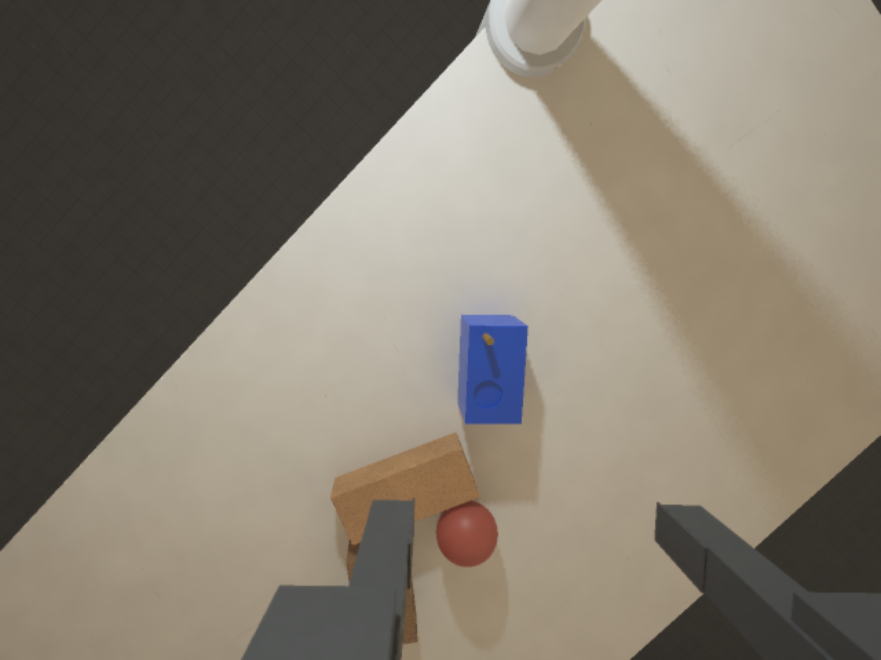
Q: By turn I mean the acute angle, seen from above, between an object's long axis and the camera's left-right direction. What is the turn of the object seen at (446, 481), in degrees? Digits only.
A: 20
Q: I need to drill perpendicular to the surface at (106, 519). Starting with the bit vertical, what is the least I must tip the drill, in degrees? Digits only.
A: 0
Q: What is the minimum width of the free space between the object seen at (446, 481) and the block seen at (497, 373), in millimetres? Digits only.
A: 33
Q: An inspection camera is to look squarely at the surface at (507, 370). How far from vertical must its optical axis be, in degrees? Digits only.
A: 0
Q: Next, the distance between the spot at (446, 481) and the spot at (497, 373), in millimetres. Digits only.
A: 130
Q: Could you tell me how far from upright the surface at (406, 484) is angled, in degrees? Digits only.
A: 90
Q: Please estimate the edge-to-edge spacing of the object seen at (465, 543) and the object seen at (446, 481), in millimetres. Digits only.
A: 6
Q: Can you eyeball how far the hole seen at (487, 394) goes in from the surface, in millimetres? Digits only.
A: 4
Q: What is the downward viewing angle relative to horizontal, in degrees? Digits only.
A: 77
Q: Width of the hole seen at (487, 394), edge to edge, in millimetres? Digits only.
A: 28
